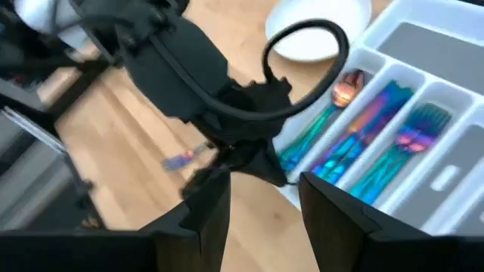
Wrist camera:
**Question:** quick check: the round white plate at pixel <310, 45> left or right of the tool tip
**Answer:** Right.

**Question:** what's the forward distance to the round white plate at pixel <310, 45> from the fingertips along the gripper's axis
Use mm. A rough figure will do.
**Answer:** Around 412 mm to go.

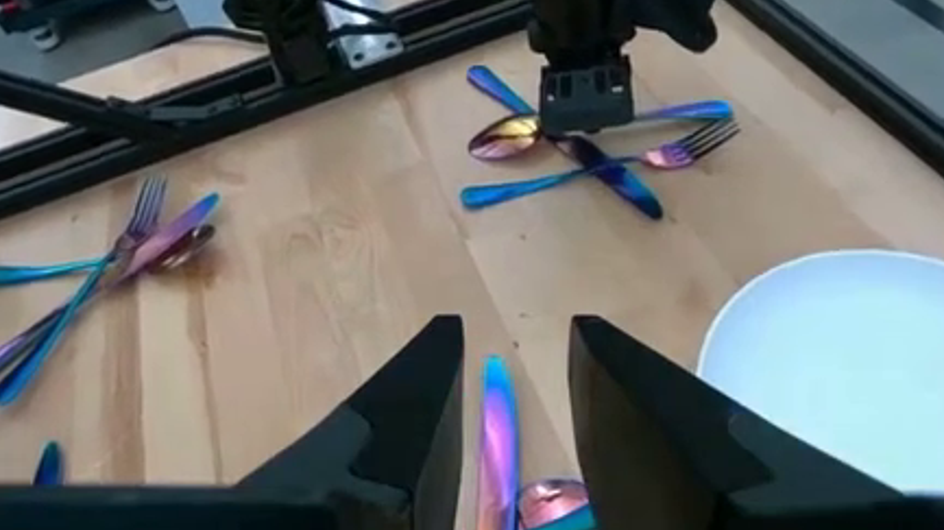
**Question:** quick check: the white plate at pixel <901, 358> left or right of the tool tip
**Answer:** Right.

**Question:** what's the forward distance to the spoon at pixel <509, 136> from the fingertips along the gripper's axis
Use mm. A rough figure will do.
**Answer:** Around 436 mm to go.

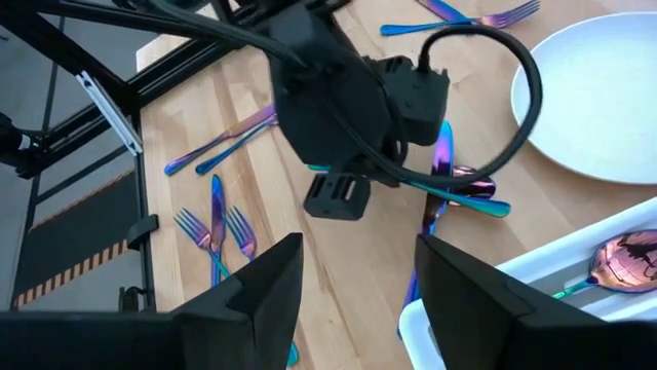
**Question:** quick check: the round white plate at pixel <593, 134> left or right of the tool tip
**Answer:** Right.

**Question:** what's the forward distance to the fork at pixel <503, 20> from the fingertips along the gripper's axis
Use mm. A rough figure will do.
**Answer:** Around 376 mm to go.

